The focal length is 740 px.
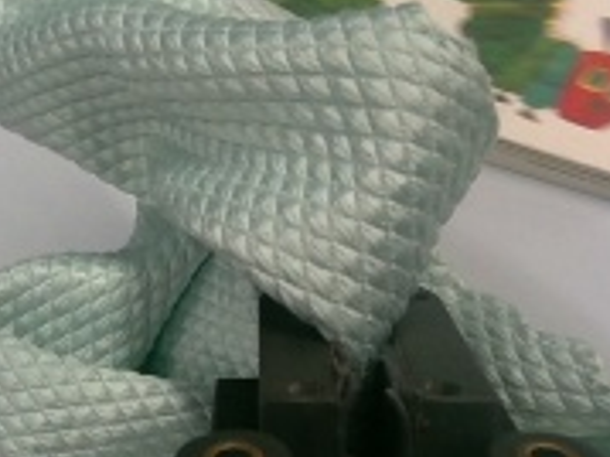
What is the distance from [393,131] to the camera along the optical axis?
0.086m

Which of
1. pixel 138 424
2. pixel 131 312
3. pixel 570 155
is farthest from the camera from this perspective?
pixel 570 155

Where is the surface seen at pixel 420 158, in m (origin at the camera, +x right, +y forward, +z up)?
(0.013, 0.087, 0.008)

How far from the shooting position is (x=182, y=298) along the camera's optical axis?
133 mm

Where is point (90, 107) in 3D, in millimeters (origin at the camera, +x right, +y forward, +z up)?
(-32, 110, 18)

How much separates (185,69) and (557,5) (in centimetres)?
24.6

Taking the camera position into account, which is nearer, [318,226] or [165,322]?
[318,226]

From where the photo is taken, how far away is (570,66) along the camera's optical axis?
0.277m

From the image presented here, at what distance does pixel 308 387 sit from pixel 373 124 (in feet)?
0.101

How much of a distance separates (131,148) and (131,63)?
0.019 meters

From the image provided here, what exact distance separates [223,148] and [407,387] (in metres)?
0.040

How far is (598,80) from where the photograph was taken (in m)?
0.273

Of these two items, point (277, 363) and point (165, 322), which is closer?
point (277, 363)

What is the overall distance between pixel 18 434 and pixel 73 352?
21mm

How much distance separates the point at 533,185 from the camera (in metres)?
0.259

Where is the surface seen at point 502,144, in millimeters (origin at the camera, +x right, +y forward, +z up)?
(66, 256, 28)

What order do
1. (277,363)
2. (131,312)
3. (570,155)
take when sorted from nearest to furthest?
1. (277,363)
2. (131,312)
3. (570,155)

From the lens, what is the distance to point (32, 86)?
113mm

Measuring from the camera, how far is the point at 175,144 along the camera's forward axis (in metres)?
0.104

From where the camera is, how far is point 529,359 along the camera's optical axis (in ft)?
0.377

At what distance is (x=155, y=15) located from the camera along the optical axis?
0.321ft

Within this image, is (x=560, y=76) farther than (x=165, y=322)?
Yes

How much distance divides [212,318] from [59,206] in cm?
14.8
